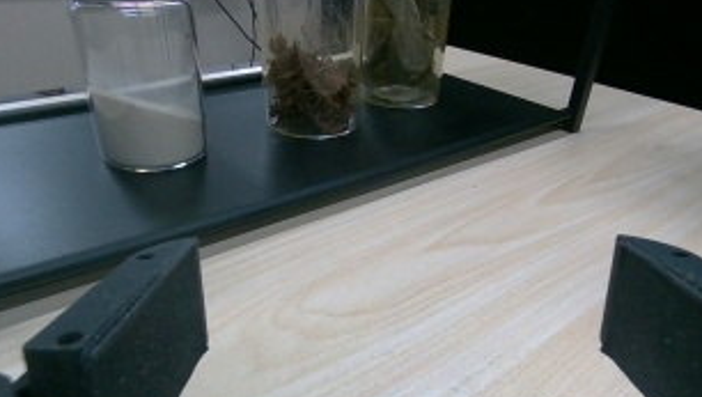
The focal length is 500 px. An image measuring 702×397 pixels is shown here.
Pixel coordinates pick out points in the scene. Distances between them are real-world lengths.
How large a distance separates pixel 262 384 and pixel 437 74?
11.31 inches

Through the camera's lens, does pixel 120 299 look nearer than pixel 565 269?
Yes

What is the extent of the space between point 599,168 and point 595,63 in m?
0.083

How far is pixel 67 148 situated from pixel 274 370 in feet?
0.693

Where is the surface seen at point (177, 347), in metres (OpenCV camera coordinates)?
(-0.031, 0.026, 0.087)

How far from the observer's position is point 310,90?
309 mm

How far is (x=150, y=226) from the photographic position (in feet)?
0.744

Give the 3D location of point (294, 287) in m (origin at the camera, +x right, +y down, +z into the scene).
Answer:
(-0.023, 0.037, 0.204)

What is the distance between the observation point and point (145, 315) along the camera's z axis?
0.248 ft

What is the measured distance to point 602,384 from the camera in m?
0.163

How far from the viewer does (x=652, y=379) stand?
0.266ft

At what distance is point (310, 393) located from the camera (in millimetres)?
157

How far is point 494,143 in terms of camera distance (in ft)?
1.078

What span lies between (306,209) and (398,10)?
171 mm

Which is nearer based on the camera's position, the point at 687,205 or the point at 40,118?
the point at 687,205

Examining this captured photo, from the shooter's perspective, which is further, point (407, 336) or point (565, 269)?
point (565, 269)

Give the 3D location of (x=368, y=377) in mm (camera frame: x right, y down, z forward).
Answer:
(6, 60, 163)

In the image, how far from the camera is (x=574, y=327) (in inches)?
7.40

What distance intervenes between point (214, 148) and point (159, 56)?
7.0cm

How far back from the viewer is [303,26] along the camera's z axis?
290 millimetres

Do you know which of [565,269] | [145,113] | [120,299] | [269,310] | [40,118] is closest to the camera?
[120,299]

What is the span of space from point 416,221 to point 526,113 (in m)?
0.183

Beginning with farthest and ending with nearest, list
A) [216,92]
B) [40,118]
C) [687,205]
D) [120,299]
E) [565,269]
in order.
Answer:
[216,92] → [40,118] → [687,205] → [565,269] → [120,299]
